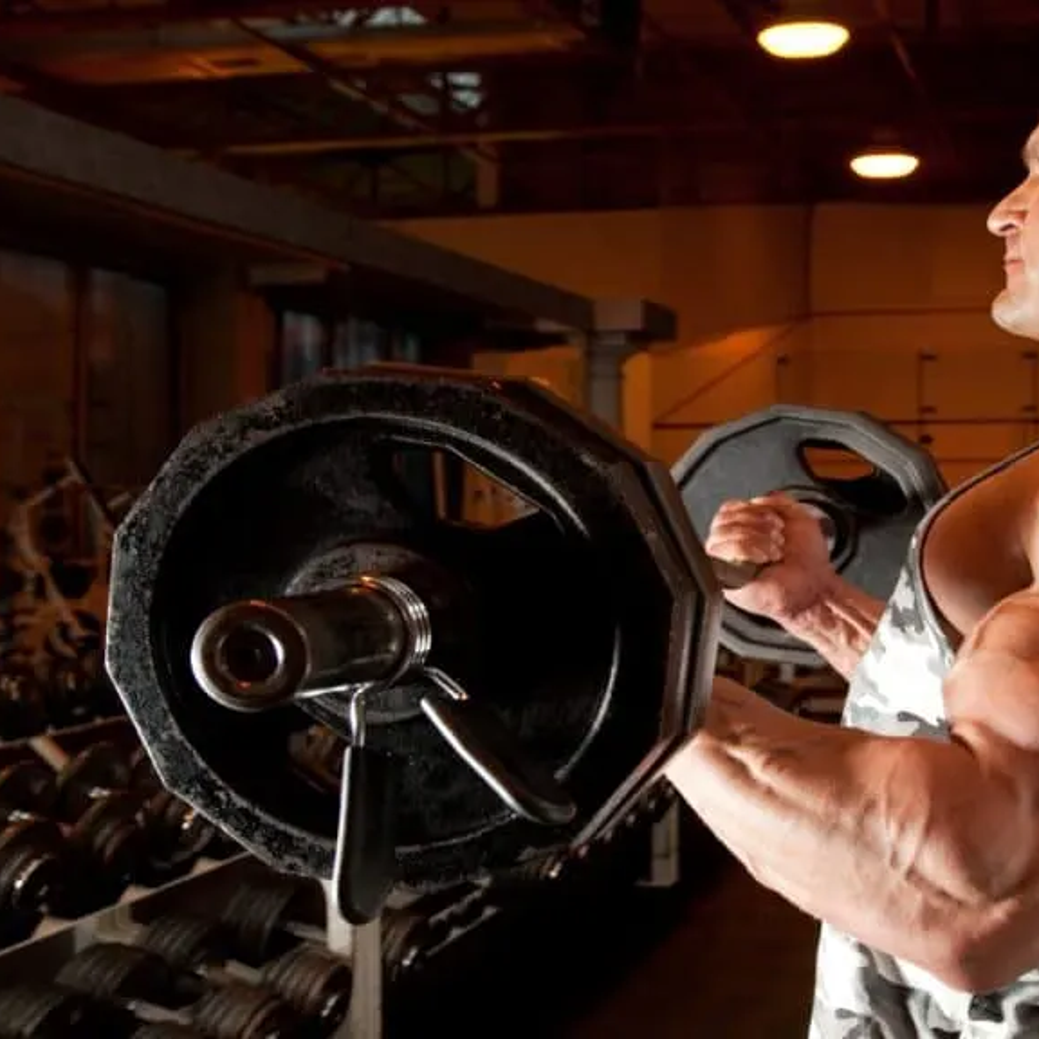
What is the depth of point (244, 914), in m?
3.00
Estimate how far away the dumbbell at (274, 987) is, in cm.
279.1
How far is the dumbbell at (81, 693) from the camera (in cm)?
441.0
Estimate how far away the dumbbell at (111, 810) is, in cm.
293.4
